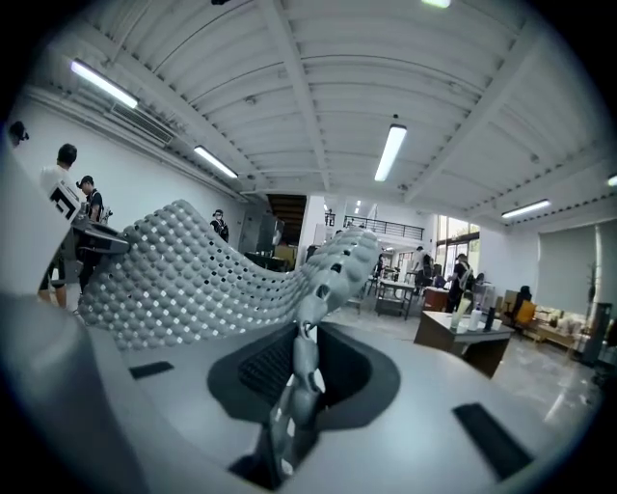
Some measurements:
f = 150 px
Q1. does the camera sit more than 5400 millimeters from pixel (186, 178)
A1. No

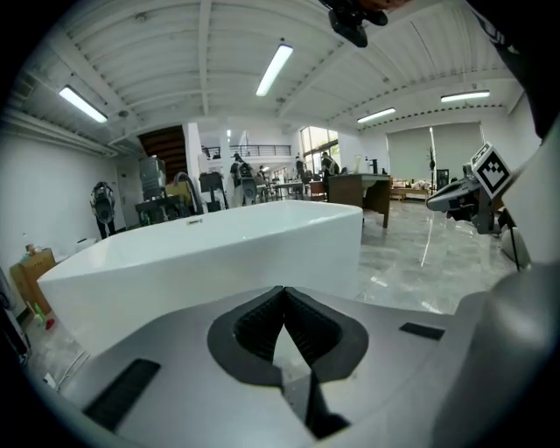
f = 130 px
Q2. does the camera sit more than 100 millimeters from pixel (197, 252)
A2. Yes

